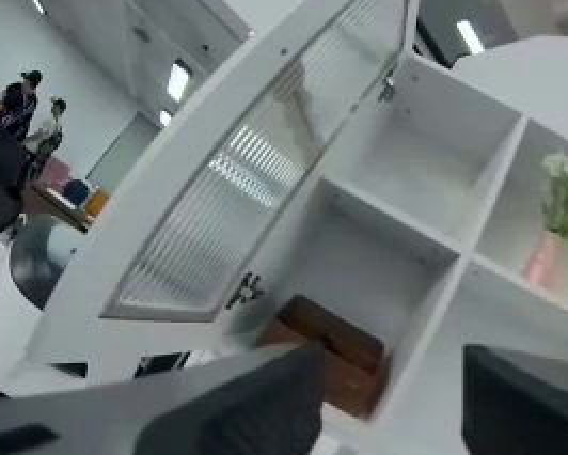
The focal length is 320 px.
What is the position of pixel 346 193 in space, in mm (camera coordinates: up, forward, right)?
(55, 523, 101)

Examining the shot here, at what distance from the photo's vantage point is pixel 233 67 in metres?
0.252

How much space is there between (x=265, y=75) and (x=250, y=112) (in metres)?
0.037

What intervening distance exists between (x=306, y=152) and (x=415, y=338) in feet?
1.079

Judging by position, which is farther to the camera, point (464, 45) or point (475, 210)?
point (464, 45)

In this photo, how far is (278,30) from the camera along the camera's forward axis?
264mm

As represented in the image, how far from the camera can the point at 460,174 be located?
0.698 meters

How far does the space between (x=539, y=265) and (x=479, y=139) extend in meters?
0.322

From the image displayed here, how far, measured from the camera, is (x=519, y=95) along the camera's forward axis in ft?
4.810

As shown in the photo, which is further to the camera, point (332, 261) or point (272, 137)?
point (332, 261)

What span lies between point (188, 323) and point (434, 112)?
63.9 cm

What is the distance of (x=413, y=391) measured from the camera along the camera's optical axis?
62.3 cm

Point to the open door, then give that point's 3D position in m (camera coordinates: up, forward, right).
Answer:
[255,165], at (0.067, 0.360, -0.033)

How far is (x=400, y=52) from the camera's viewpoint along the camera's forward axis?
523 mm

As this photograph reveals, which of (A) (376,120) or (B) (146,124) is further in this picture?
(B) (146,124)

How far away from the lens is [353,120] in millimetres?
526

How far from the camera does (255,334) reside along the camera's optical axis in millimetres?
641

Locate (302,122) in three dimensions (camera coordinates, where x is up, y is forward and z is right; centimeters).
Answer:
(12.8, 39.0, 1.9)
